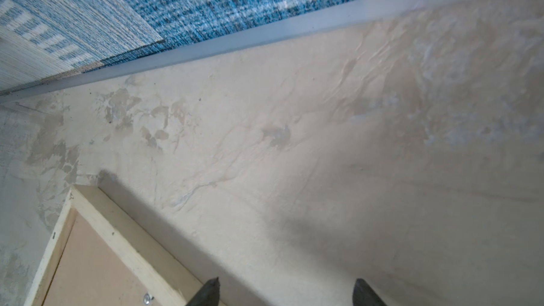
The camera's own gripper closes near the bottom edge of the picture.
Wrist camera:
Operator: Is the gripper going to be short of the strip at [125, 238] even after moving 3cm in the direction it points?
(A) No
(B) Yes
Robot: B
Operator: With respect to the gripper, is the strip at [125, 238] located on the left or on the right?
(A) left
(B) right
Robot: A
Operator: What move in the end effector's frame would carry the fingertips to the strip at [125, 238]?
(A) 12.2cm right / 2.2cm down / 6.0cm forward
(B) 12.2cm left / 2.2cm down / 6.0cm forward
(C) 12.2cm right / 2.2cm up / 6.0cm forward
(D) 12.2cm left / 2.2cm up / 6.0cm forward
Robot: B
